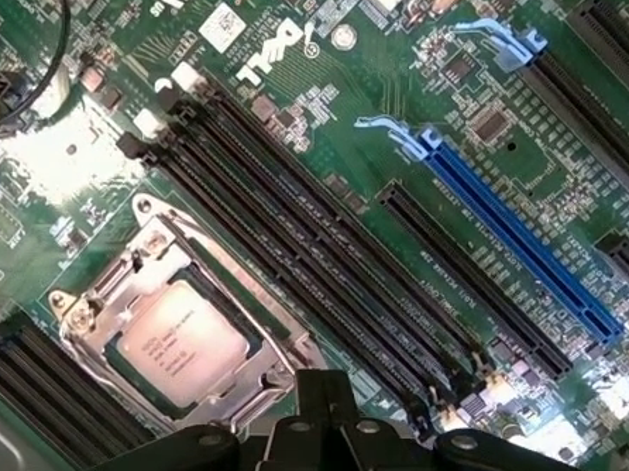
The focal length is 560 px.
From where the picture was taken, the motherboard near <291, 95> is about 192 mm away.
The camera depth at the surface at <590, 155> is 189 mm.
The depth of the cpu near <181, 337> is 208 mm.
The camera is separated from the surface at <526, 174> by 192 mm.
The additional distance from the camera to the surface at <577, 430>, beyond the surface at <342, 389>, is 71 mm.
The surface at <439, 233> appears at a camera distance of 191 mm.
Seen from the camera, the surface at <614, 117> lies at a depth of 184 mm.
The direct distance between the motherboard near <291, 95> and the cpu near <181, 337> works out to 98 mm.
